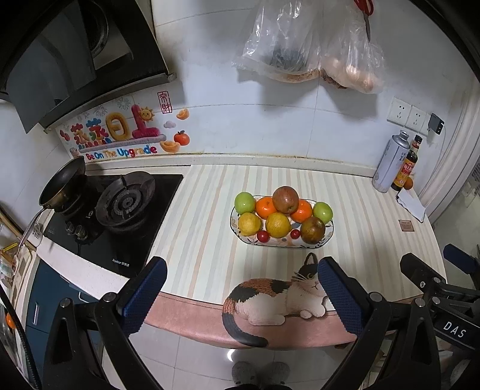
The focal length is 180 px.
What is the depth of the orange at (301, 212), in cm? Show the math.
True size ≈ 6.2 cm
Opposite edges: (296, 222), (308, 202)
Size in pixels = √((308 - 296)² + (222 - 202)²) = 23 px
Distance = focal length · true size / size in pixels = 180 · 6.2 / 23 = 48.5 cm
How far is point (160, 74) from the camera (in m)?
0.348
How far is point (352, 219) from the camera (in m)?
0.493
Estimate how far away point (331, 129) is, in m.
0.512
